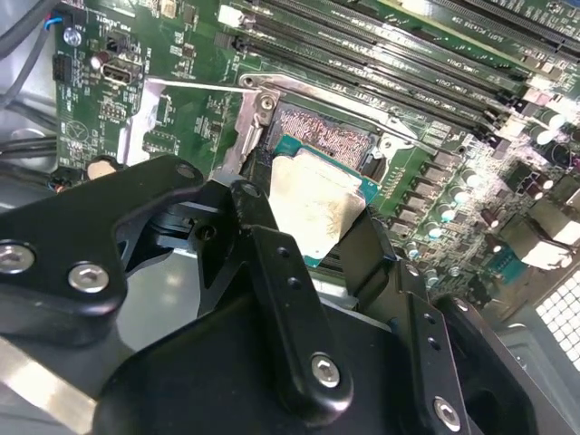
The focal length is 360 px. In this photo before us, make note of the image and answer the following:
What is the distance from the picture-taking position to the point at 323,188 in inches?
5.56

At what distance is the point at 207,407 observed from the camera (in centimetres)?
5.5

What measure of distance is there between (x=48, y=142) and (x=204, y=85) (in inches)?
4.37

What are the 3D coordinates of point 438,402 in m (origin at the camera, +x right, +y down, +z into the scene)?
(0.029, 0.036, 0.068)

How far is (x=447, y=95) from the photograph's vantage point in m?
0.18

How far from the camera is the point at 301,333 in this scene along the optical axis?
66mm

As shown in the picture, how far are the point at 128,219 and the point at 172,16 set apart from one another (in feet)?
0.43

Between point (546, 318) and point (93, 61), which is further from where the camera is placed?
point (546, 318)

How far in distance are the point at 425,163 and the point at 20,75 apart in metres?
0.20

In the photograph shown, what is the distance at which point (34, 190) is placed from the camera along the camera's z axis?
0.24 metres

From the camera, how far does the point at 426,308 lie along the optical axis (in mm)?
97

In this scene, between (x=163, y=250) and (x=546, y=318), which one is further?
(x=546, y=318)

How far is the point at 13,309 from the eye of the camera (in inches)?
2.09

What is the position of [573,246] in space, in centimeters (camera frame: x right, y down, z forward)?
(16.7, 1.8, 20.8)

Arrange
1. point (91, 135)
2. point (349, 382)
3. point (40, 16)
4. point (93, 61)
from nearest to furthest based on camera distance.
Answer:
point (349, 382), point (40, 16), point (93, 61), point (91, 135)

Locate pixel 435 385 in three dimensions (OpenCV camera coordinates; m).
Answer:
(0.030, 0.034, 0.072)

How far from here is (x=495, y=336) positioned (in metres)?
0.10

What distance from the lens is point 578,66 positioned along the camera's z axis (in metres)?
0.18

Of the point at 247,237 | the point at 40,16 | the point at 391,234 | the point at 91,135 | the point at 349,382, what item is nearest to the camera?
the point at 349,382

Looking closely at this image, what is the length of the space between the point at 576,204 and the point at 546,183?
0.93 inches

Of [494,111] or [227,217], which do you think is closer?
[227,217]

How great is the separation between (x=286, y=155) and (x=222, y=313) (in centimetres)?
7.8

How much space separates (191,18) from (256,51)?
3.4 centimetres
